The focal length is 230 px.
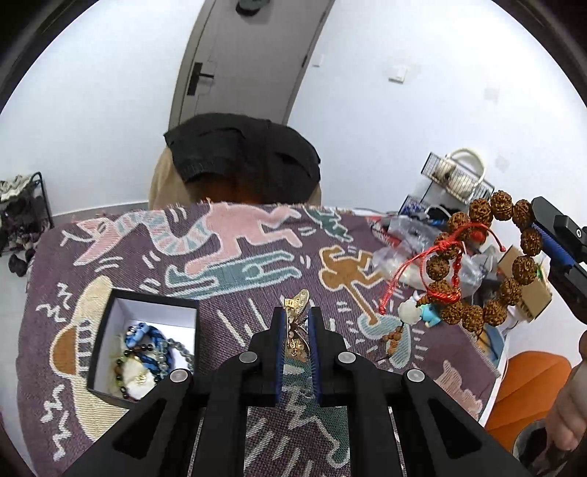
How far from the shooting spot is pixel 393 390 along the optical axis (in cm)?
6.4

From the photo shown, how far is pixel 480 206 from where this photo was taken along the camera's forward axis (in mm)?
103

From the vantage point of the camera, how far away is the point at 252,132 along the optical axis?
1.868 ft

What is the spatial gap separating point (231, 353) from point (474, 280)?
1.608ft

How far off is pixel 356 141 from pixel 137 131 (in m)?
1.353

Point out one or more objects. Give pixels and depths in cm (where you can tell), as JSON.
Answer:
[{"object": "wire rack", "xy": [455, 179]}, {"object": "patterned cloth", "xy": [234, 257], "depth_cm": 36.0}, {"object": "orange seat", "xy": [532, 389]}, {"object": "white bead", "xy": [408, 312]}, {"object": "black garment", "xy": [241, 161], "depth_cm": 57.1}]

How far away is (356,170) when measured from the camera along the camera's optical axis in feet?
3.657

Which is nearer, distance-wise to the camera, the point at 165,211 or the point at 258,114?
the point at 165,211

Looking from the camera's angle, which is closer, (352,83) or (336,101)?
(352,83)

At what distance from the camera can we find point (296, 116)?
1.443 m

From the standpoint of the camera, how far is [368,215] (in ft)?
2.176

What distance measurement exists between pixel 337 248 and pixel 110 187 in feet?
5.258

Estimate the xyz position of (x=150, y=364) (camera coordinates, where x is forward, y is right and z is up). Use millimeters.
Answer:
(180, -151, -114)

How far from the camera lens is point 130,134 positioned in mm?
1000

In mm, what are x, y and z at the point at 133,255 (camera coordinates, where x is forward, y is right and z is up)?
(287, -252, -1)

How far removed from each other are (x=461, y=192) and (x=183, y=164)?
0.852 m

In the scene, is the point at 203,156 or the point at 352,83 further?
the point at 352,83

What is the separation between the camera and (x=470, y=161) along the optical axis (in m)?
0.616
